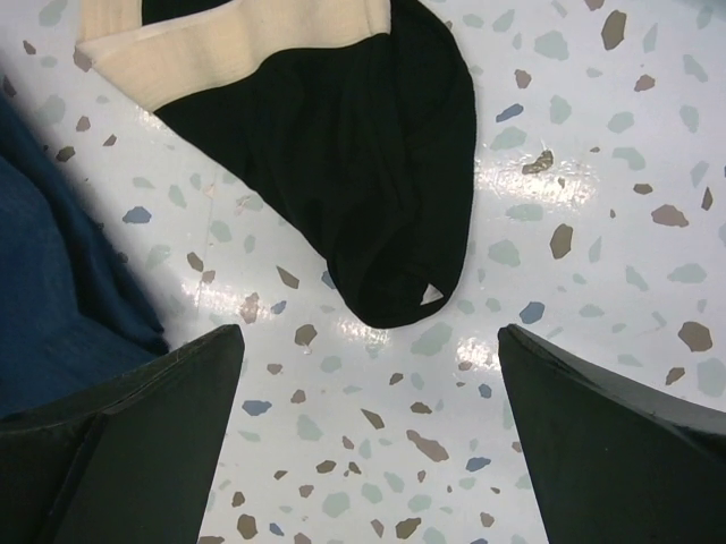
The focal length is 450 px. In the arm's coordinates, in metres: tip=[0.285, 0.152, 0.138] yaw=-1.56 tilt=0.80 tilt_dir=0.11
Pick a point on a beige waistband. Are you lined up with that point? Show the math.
Beige waistband: pixel (160, 62)
Going straight down, the gripper lands at: (390, 294)
Offset right in the picture ≈ -0.132 m
Offset up in the picture ≈ 0.132 m
Picture right, in the arm's axes = (cos(yaw), sin(yaw)) = (cos(-1.56), sin(-1.56)) = (0.011, -1.000)
Picture up, in the arm's axes = (-sin(yaw), cos(yaw)) = (1.000, 0.011)
Move = offset right × picture right + offset up × picture up = -0.132 × (0.011, -1.000) + 0.132 × (1.000, 0.011) = (0.131, 0.133) m
Goal = tip + move = (0.285, 0.152) + (0.131, 0.133) = (0.416, 0.285) m
Distance to move = √(0.131² + 0.133²) = 0.187 m
Lined up (within 0.02 m)? 0.187 ≥ 0.02, so no
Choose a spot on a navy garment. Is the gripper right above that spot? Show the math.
Navy garment: pixel (79, 325)
Going straight down, the gripper lands at: (390, 294)
Offset right in the picture ≈ -0.193 m
Offset up in the picture ≈ -0.022 m
Picture right, in the arm's axes = (cos(yaw), sin(yaw)) = (cos(-1.56), sin(-1.56)) = (0.011, -1.000)
Picture up, in the arm's axes = (-sin(yaw), cos(yaw)) = (1.000, 0.011)
Move = offset right × picture right + offset up × picture up = -0.193 × (0.011, -1.000) + (-0.022) × (1.000, 0.011) = (-0.024, 0.193) m
Goal = tip + move = (0.285, 0.152) + (-0.024, 0.193) = (0.261, 0.345) m
Distance to move = √((-0.024)² + 0.193²) = 0.194 m
Lined up (within 0.02 m)? 0.194 ≥ 0.02, so no
